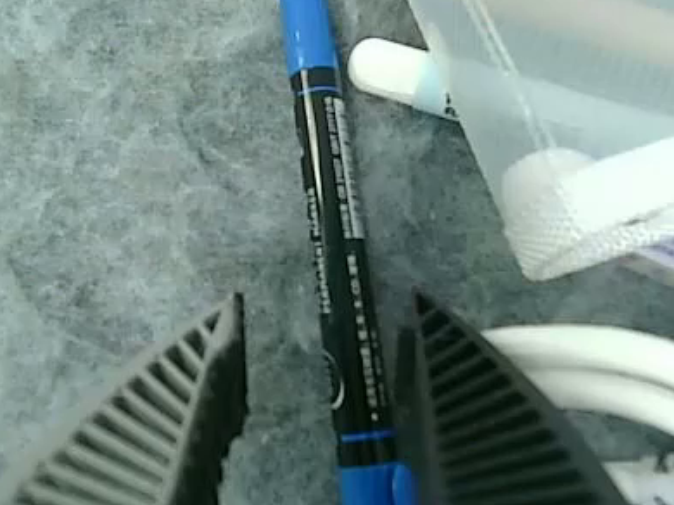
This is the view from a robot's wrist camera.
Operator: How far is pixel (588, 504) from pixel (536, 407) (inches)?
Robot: approximately 0.7 inches
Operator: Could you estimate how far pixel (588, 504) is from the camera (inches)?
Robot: approximately 3.4 inches
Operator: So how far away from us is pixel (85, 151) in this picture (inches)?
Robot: approximately 6.3 inches
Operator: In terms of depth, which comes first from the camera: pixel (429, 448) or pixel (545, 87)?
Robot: pixel (429, 448)
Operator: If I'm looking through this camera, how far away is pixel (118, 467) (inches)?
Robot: approximately 3.8 inches
